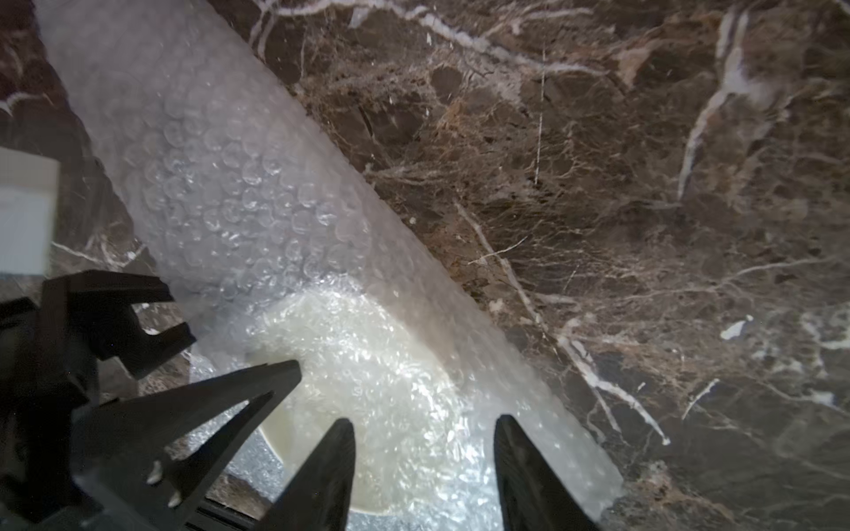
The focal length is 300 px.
lateral correction for the covered bowl at pixel (368, 367): left
the covered bowl at pixel (368, 367) camera range (millimeters): 141
